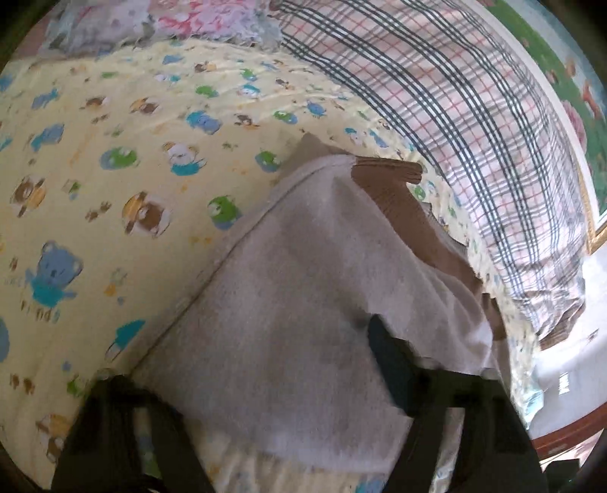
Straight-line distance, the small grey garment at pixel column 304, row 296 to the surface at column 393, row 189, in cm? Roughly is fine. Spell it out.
Seventeen centimetres
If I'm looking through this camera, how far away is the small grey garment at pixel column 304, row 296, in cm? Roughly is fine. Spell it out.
Eleven centimetres
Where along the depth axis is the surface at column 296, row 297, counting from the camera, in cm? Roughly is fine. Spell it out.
Eleven centimetres
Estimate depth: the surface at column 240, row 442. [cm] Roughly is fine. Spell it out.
Seven centimetres
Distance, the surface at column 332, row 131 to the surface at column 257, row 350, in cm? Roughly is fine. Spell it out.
Twenty-six centimetres
